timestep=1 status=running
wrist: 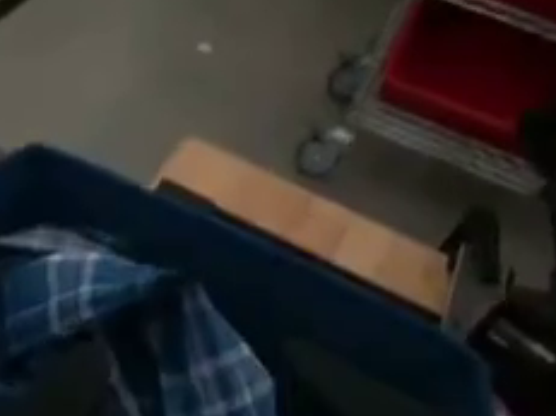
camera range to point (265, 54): 7.7 feet
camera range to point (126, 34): 7.3 feet
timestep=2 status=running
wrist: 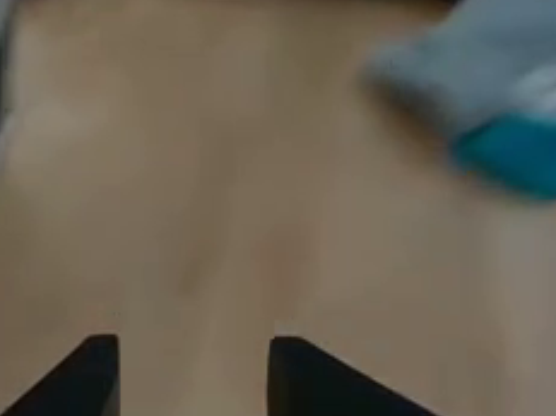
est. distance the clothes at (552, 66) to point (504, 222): 0.3 feet
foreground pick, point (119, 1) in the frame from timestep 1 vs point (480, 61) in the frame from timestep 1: point (480, 61) in the frame from timestep 1
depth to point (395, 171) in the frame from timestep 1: 6.8 feet
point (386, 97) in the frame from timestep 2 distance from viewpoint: 1.6 feet
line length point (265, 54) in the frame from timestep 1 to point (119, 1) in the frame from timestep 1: 1.5 feet
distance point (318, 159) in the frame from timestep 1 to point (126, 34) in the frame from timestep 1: 2.3 feet
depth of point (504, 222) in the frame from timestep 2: 1.4 feet
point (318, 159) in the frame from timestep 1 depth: 6.4 feet
